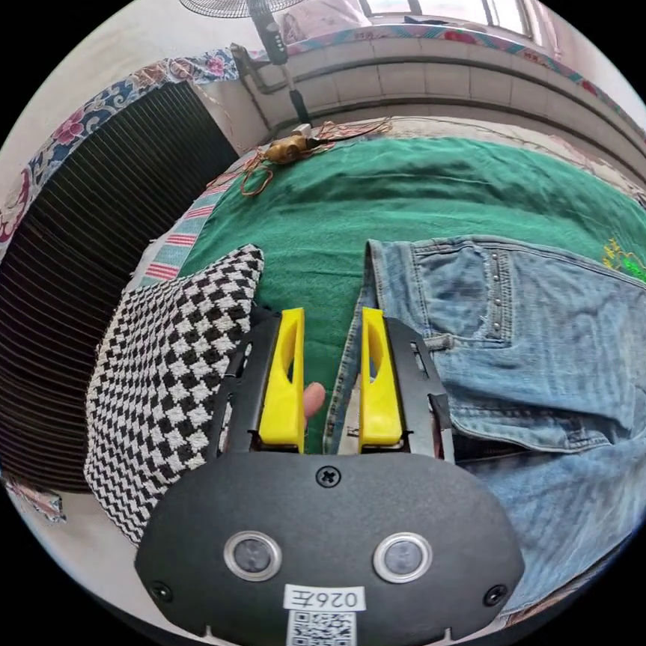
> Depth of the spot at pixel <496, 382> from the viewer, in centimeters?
14.5 centimeters.
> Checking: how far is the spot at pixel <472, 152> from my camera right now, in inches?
10.0 inches.
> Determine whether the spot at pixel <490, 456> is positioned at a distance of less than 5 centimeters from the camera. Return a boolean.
False
